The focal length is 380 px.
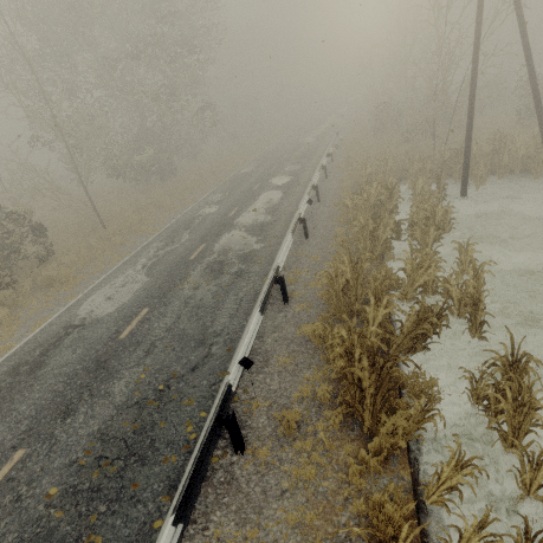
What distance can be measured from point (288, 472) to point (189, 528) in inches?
66.3

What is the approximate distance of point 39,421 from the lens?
27.5ft

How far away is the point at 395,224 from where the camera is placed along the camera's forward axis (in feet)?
45.6

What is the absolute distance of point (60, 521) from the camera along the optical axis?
621cm

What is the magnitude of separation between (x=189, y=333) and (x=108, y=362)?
2.11 meters

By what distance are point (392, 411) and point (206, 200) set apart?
19565 millimetres

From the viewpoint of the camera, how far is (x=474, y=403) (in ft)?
23.1

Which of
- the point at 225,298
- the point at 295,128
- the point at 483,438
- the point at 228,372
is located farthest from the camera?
the point at 295,128

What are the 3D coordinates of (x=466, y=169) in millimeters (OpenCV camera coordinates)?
(8831, -4587, 16590)

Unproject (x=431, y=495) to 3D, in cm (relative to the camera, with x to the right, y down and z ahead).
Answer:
(243, 338, 566)

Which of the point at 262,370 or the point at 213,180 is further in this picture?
the point at 213,180

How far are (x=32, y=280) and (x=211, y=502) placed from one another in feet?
50.7

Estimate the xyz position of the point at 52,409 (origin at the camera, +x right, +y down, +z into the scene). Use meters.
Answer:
(-4.80, 3.05, 8.64)

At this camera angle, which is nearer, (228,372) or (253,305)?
(228,372)

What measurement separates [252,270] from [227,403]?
6.71 metres

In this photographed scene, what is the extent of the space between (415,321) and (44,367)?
9.47 meters

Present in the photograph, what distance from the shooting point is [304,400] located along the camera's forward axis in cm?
770

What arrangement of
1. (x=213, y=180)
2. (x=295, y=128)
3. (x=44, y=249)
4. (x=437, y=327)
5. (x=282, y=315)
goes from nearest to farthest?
(x=437, y=327), (x=282, y=315), (x=44, y=249), (x=213, y=180), (x=295, y=128)

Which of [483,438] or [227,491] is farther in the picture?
[483,438]

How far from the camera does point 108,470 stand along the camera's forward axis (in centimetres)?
691

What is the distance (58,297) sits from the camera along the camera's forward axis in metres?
15.1
